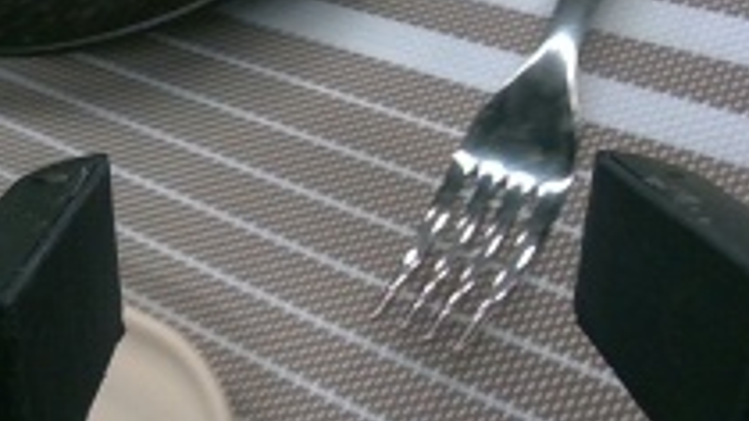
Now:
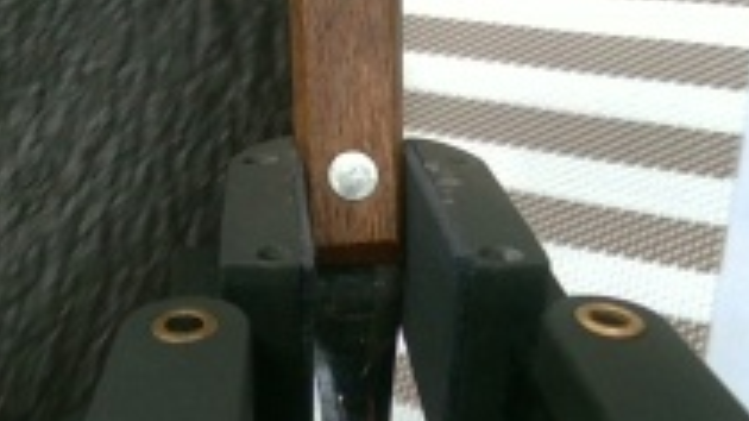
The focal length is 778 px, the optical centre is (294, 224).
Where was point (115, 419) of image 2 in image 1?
on the gripper
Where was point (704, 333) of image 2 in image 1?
out of view
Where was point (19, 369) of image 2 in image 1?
out of view
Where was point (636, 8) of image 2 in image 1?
out of view
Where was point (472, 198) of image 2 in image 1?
on the gripper
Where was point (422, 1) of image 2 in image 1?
out of view
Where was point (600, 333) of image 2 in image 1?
on the gripper
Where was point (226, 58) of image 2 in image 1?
out of view
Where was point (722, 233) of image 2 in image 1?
out of view
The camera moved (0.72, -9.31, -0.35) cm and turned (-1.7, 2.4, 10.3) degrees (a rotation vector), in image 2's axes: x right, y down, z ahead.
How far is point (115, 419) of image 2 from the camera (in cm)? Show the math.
Match in image 1: it moves with the camera, so can't triangulate
Depth by eye ≈ 6.2 cm
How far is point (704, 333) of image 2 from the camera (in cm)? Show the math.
Match in image 1: out of view, so can't triangulate
Depth by eye ≈ 16.5 cm
